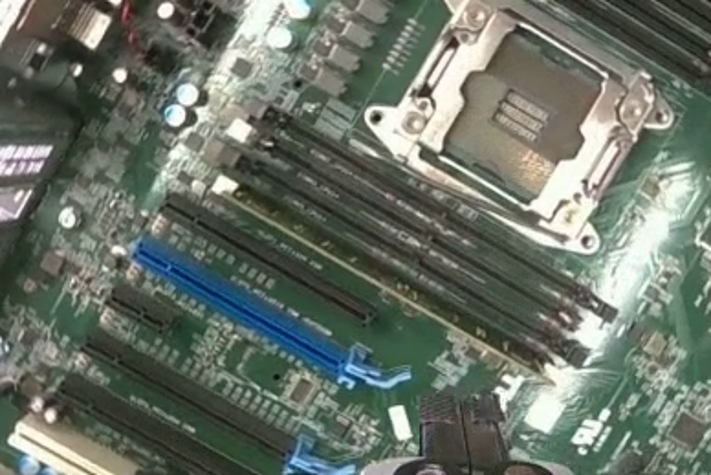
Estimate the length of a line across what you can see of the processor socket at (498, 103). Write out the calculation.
True size: about 8.4 cm
Edges: (426, 60), (615, 173)
Size in pixels = sqrt((615 - 426)^2 + (173 - 60)^2) = 220 px
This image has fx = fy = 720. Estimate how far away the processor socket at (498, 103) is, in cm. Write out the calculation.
Depth = focal length * true size / size in pixels = 720 * 8.4 / 220 = 27.5 cm
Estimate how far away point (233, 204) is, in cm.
27.7
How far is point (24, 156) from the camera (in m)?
0.246
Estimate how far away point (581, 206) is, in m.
0.277
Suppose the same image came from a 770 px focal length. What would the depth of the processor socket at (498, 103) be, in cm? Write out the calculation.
Depth = focal length * true size / size in pixels = 770 * 8.4 / 220 = 29.4 cm
